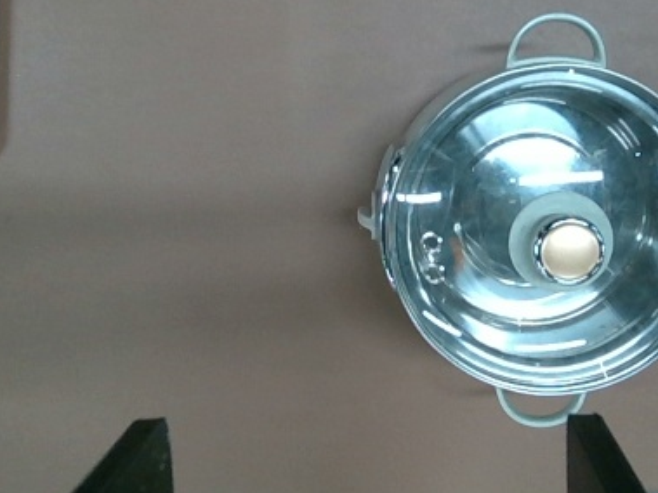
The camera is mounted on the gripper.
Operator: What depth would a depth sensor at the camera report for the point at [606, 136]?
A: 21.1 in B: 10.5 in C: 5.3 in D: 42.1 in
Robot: A
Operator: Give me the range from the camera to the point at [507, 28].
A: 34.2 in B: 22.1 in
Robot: B
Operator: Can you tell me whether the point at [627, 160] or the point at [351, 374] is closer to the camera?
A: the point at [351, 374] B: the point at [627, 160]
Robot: B
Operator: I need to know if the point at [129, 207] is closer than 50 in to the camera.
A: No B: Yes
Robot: B
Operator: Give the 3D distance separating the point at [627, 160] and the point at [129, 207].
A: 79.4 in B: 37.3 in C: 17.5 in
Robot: C
